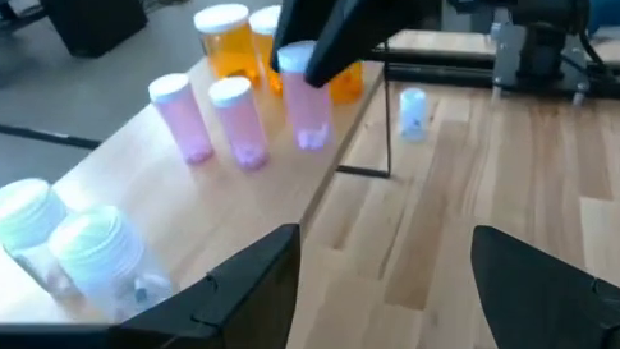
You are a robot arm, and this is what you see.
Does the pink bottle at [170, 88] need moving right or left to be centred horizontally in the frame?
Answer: right
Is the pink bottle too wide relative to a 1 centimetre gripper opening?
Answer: yes
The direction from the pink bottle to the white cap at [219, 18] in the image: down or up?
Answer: up
